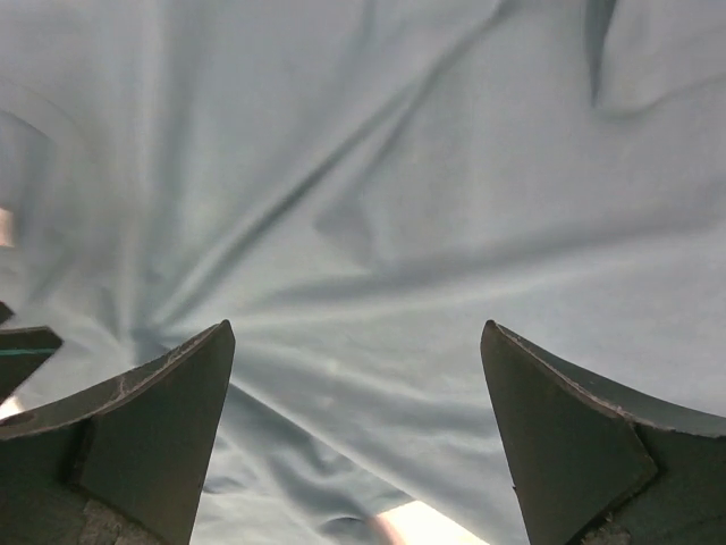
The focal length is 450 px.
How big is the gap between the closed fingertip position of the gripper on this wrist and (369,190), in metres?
0.140

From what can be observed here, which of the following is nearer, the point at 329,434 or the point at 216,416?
the point at 216,416

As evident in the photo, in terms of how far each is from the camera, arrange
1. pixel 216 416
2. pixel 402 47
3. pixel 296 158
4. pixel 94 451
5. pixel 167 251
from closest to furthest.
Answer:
pixel 94 451, pixel 216 416, pixel 402 47, pixel 296 158, pixel 167 251

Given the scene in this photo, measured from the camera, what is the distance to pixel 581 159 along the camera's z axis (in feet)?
0.815

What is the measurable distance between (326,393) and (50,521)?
9.46 inches

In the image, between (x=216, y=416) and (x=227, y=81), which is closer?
(x=216, y=416)

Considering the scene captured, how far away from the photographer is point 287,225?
28.0cm

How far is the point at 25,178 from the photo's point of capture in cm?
30.0

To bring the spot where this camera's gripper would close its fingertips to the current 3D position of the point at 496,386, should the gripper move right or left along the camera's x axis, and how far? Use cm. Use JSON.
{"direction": "right", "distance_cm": 4.3}

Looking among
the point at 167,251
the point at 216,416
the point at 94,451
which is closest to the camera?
the point at 94,451

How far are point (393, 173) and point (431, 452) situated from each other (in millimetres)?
186

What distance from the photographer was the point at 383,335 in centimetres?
28.6

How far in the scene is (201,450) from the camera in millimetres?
120

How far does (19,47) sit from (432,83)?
0.264 m

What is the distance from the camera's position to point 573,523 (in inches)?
3.42

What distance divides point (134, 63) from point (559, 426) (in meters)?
0.305

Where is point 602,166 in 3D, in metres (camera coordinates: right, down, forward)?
(0.136, -0.060, 0.248)

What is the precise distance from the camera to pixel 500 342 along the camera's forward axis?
0.131 meters

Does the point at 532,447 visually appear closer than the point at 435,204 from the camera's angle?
Yes

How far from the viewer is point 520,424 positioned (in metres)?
0.115

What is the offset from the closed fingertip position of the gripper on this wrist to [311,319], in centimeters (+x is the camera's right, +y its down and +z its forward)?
(-3.0, 0.9, 14.2)

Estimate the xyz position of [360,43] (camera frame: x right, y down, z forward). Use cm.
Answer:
(0.0, -13.2, 25.3)

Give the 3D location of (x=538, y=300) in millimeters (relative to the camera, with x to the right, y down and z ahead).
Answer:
(107, 16, 268)

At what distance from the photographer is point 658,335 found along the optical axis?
26.2cm

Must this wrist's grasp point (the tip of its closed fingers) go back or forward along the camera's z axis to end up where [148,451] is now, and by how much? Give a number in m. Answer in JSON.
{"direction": "back", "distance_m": 0.058}

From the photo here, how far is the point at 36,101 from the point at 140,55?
8.1 cm

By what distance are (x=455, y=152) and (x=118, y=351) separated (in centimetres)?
26.9
